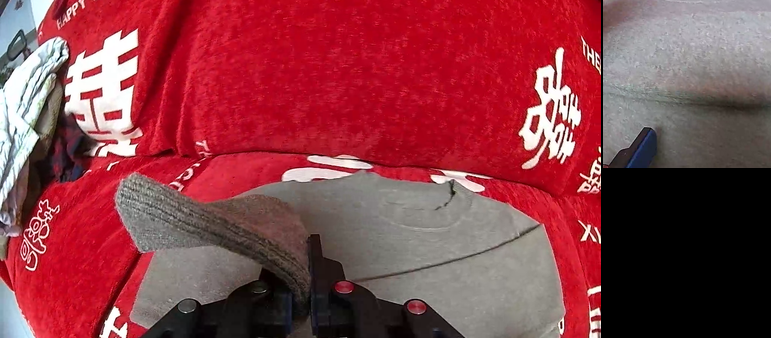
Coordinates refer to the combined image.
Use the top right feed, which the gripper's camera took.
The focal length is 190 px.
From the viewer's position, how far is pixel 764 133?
11.7cm

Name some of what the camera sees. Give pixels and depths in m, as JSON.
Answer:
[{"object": "small grey sweater", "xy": [714, 60], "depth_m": 0.170}]

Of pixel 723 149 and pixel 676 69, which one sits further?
pixel 676 69

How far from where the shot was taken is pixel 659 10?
0.26m

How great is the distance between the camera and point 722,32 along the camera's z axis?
19.5 centimetres

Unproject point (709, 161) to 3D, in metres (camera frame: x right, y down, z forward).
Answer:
(0.013, 0.049, 0.113)

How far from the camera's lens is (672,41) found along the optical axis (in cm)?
19.9

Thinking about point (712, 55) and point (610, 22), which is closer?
point (712, 55)

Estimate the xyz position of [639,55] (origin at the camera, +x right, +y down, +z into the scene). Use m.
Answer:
(-0.050, -0.028, 0.193)

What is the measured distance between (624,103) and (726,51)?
0.10m

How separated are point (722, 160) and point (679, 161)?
1.08 inches

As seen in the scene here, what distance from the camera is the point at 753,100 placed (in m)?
0.13

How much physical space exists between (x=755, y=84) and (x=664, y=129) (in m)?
0.08

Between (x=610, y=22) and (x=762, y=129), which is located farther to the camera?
(x=610, y=22)

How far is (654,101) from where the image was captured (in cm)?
15.2

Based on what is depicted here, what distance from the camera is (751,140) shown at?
0.380 feet

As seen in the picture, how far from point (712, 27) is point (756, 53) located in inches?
2.50

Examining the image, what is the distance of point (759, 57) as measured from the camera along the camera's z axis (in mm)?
160
